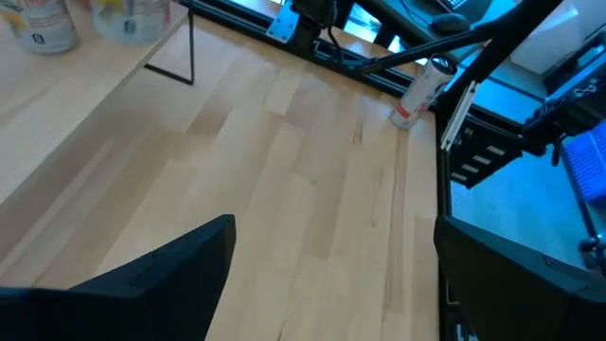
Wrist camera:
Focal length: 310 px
nearer item, the spot at (x=132, y=183) vs the spot at (x=271, y=66): The spot at (x=132, y=183).
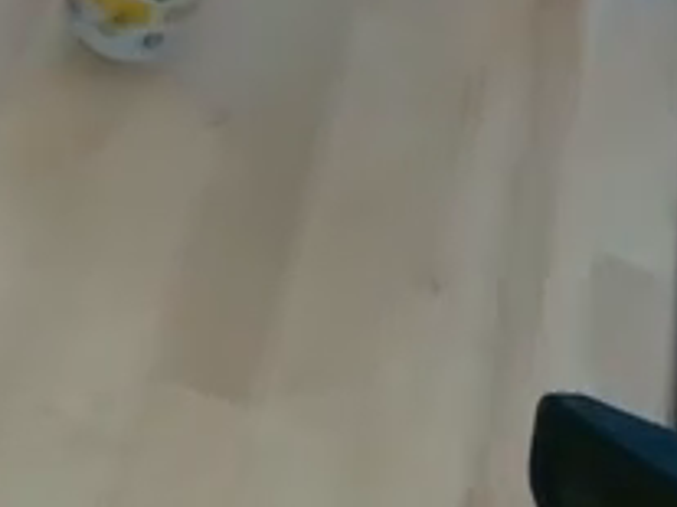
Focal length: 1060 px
nearer item, the spot at (x=21, y=24) vs the spot at (x=21, y=400): The spot at (x=21, y=400).
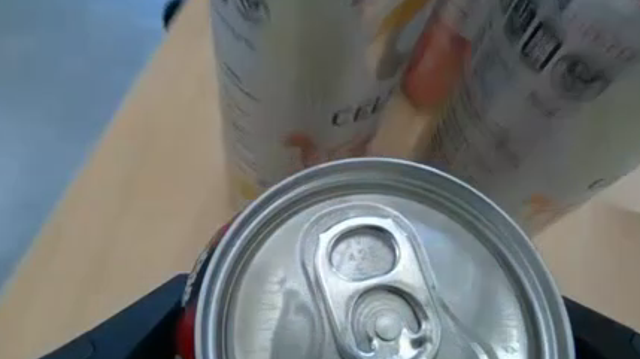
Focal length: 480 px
nearer item, the spot at (x=424, y=224) vs the spot at (x=507, y=158): The spot at (x=424, y=224).
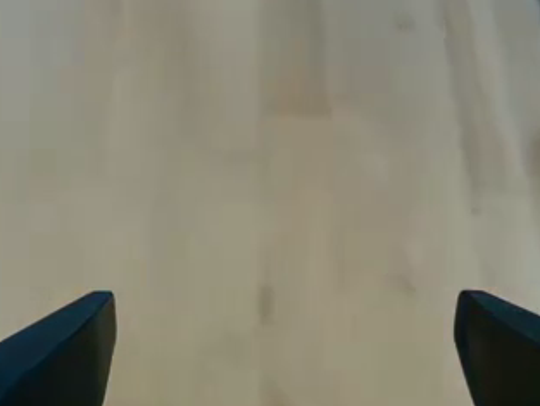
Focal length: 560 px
nearer item, the spot at (x=516, y=99) vs the spot at (x=14, y=380): The spot at (x=14, y=380).
